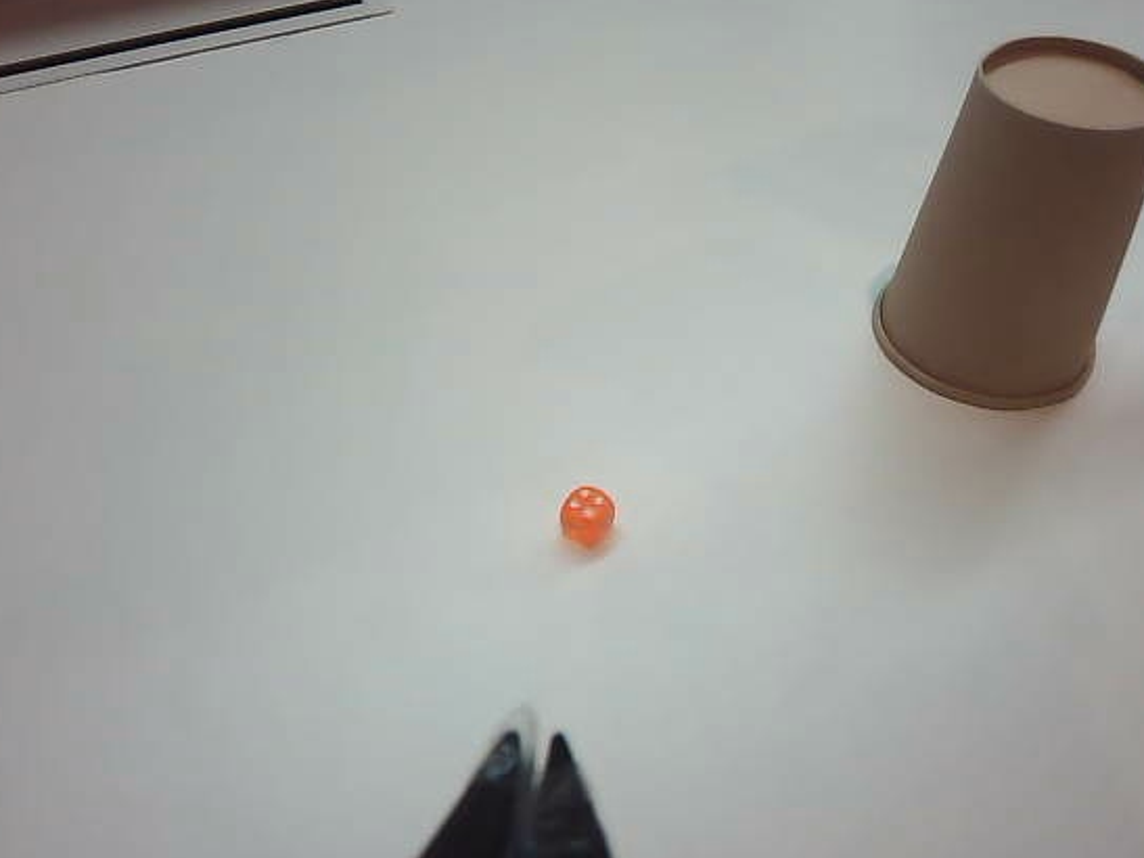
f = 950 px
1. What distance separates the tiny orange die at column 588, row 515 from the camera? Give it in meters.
0.255m, roughly.
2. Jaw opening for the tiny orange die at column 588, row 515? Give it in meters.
Looks like 0.015m.
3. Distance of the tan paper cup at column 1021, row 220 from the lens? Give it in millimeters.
263mm from the camera.
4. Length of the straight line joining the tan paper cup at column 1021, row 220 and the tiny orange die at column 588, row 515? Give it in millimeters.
It's about 144mm.
